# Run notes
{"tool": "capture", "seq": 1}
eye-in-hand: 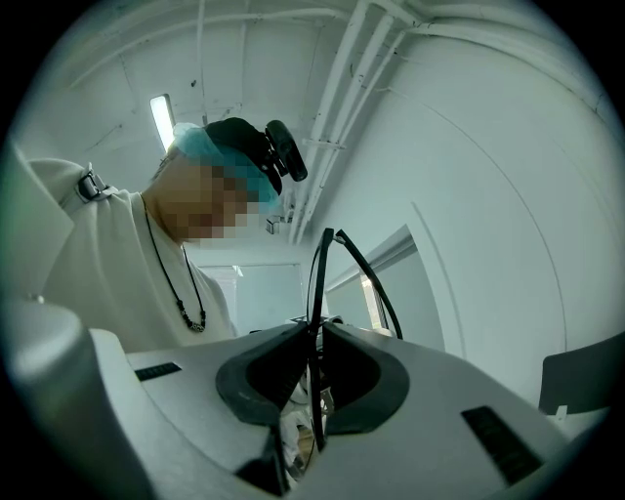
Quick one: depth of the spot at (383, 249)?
The depth is 1.17 m.
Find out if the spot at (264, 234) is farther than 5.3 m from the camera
No
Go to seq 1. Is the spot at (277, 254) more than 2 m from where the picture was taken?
Yes
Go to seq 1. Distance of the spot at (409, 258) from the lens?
1.03 m from the camera.
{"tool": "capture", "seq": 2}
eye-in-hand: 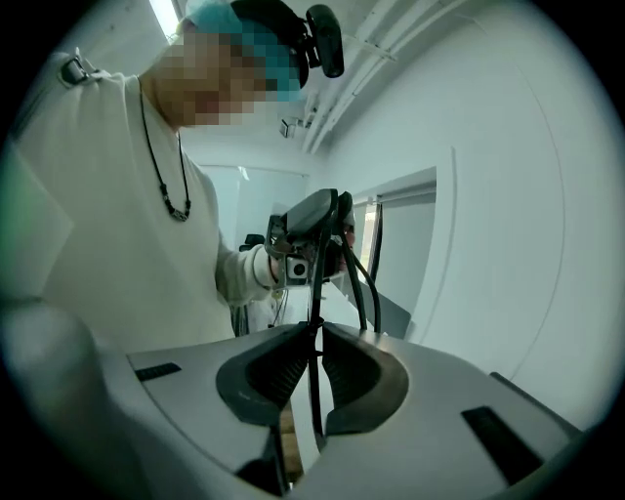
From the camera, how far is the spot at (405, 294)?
That's 1.00 m.
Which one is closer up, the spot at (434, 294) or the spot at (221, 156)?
The spot at (434, 294), by the look of it.
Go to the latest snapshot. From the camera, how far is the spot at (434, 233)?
Somewhere near 0.62 m.
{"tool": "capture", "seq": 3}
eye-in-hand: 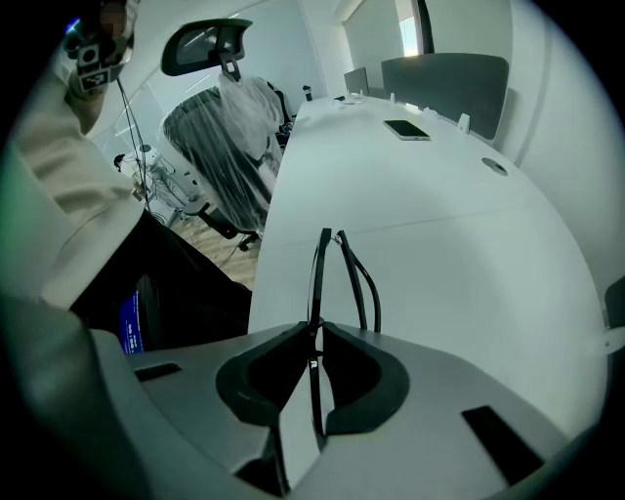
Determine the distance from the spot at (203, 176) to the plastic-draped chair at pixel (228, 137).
My estimate is 0.17 m.
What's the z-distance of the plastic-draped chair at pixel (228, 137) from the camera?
About 0.39 m from the camera.
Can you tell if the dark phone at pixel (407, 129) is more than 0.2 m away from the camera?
Yes
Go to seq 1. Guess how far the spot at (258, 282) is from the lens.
2.58 m.
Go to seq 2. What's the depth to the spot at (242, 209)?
The camera is 2.40 m from the spot at (242, 209).
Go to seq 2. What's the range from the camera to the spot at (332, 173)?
Approximately 2.16 m.
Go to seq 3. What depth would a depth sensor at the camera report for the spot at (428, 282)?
The depth is 0.12 m.
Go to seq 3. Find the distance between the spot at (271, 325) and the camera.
Somewhere near 0.13 m.
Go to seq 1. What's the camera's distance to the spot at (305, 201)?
Looks like 2.08 m.
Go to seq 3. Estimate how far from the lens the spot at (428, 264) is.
The spot at (428, 264) sits about 0.13 m away.
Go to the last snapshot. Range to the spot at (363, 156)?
I'd say 0.26 m.
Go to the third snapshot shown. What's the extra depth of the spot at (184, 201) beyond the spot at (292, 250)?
1.94 m, approximately.
